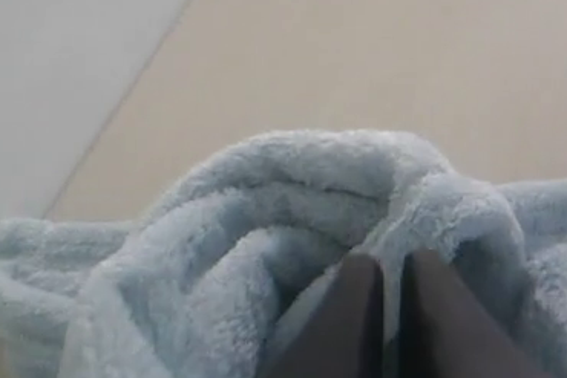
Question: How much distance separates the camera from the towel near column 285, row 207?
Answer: 19.8 cm from the camera.

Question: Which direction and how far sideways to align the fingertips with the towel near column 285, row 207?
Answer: That's 2.9 cm to the left.

